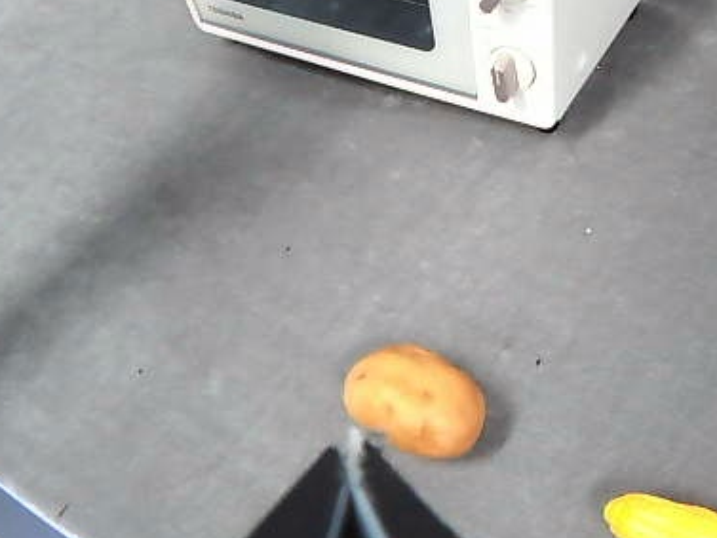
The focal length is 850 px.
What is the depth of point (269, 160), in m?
0.72
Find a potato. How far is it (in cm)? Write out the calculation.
Position in the image: (404, 390)
Edges: (356, 363), (478, 437)
Span in the image = √((478 - 356)² + (437 - 363)²) = 143 px
Actual span ≈ 8.7 cm
Distance from the camera = focal length × actual span / span in the image = 850 × 8.7 / 143 = 51.7 cm
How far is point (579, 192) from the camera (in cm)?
63.6
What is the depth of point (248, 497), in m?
0.55
